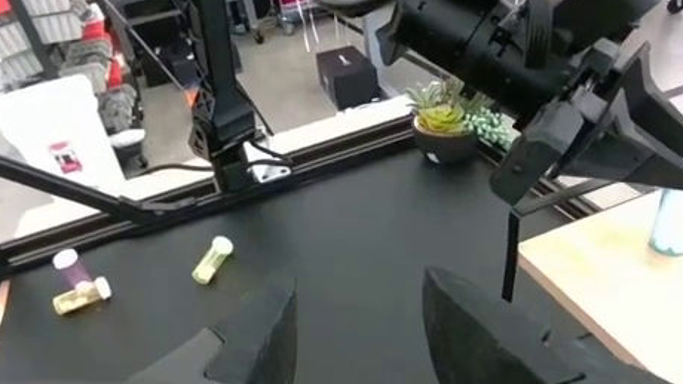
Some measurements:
**Question:** For this photo, is the spot at pixel x=187, y=86 or the spot at pixel x=265, y=0 closer to the camera?
**Answer:** spot at pixel x=187, y=86

**Question:** Can you estimate how far the spot at pixel x=640, y=117 is from the spot at pixel x=588, y=63? (Unit: cm)
**Answer:** 5.9

**Question:** Which is closer to the camera if you compare the spot at pixel x=349, y=135 and the spot at pixel x=588, y=63?
**Answer:** spot at pixel x=588, y=63

**Question:** How far off is the spot at pixel x=640, y=117 from whoever took this picture? (Unit: cm)
**Answer:** 32.1

